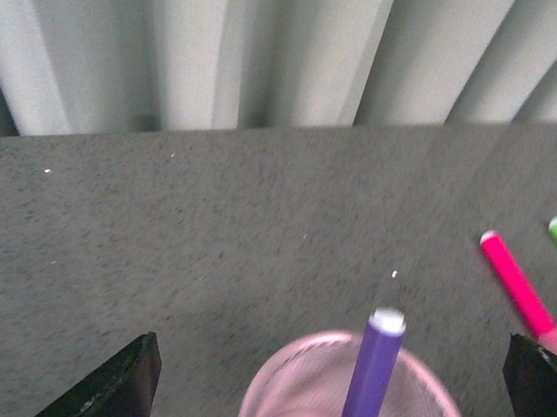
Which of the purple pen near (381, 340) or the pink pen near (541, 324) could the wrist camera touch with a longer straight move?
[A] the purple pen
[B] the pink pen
B

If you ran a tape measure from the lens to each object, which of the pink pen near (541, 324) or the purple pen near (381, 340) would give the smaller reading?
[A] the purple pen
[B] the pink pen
A

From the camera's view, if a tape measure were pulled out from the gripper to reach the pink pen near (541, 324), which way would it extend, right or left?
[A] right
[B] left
A

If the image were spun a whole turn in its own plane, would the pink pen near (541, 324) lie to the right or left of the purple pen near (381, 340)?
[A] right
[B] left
A

